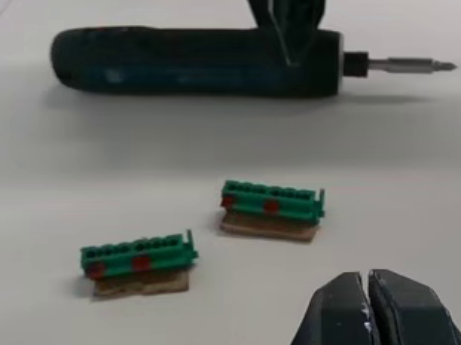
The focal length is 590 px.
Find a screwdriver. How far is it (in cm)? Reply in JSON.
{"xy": [112, 60], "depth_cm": 34.7}
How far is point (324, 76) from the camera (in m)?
0.339
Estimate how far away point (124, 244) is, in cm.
24.2
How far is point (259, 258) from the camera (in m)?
0.270
